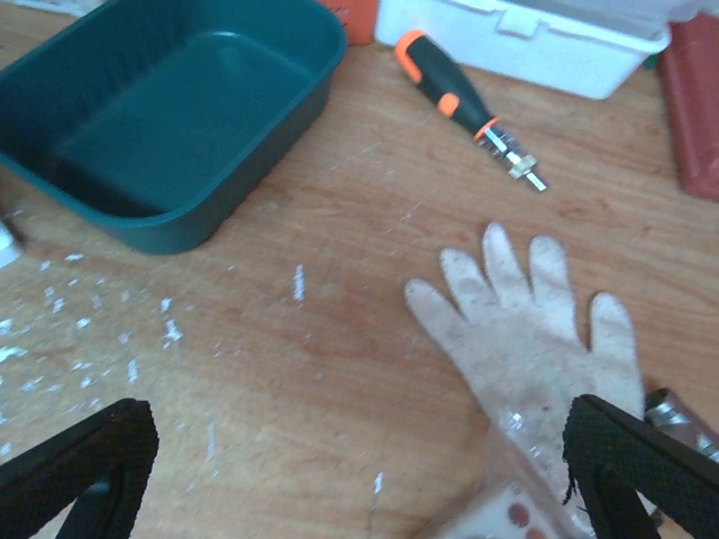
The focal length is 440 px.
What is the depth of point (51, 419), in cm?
25.4
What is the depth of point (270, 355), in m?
0.288
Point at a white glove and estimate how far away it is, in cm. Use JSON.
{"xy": [510, 339], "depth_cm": 30.6}
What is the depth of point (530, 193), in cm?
37.7
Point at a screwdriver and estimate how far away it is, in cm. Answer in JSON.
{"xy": [435, 73], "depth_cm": 38.0}
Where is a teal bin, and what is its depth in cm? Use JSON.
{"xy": [153, 112], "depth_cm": 35.4}
